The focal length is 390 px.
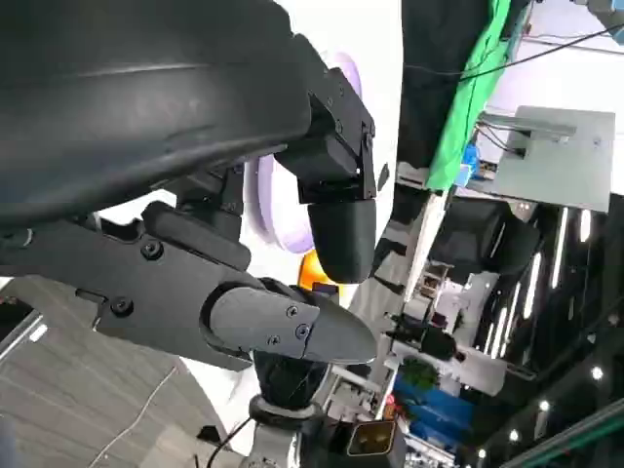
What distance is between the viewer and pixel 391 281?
2.147 meters

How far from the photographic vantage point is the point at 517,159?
1.434 meters

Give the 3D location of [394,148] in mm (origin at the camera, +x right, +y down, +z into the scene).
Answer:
(157, -178, 783)

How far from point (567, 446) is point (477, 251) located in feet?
9.229

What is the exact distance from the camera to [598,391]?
11.617 feet

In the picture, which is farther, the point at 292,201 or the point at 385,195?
the point at 385,195

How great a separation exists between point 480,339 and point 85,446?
5.218m

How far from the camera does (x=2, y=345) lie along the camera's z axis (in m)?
0.850

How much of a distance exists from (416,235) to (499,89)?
4.248ft

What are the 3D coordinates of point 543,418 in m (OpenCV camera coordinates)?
(2.424, 1.971, 4.062)

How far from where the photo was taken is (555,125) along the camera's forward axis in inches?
56.37

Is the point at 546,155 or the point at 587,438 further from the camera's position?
the point at 587,438

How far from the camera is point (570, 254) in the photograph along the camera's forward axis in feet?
15.792

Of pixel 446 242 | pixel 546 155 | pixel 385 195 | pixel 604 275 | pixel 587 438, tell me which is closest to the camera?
pixel 385 195

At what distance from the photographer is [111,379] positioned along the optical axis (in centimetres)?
128.6

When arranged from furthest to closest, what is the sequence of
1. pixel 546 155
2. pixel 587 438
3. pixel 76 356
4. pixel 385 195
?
pixel 587 438
pixel 546 155
pixel 76 356
pixel 385 195

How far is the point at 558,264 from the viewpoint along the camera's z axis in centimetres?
480.7

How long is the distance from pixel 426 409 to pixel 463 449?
65.3cm

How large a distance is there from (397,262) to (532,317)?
3.802 metres

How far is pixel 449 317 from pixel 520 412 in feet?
5.022

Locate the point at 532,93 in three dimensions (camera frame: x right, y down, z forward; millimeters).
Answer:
(1169, -776, 2061)

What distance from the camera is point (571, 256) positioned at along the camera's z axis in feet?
15.762

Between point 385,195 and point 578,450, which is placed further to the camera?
point 578,450
